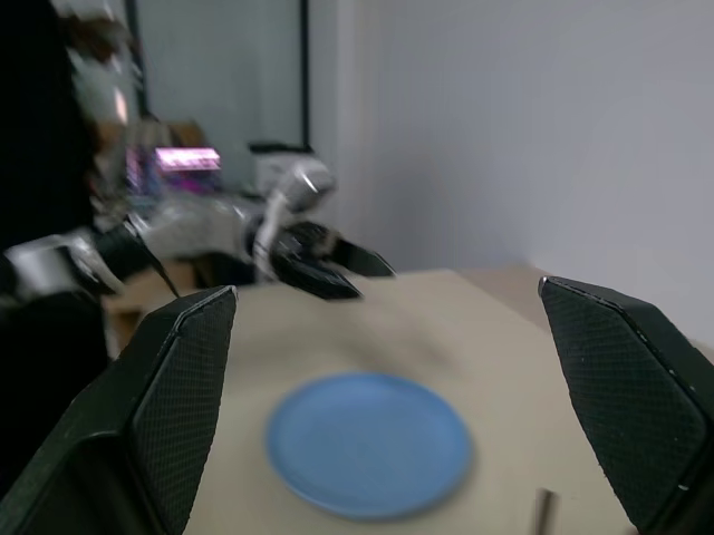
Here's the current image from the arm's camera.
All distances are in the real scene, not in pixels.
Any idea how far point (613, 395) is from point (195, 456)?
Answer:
7.3 centimeters.
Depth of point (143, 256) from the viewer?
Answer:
42.6 centimeters.
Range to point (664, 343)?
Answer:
6.6 centimeters.
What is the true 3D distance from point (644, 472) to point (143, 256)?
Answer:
43.7 centimeters.
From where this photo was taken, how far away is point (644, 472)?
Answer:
7.0 centimeters.
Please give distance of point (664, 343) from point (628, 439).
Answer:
1.9 centimeters.
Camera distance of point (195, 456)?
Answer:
7.4 centimeters.
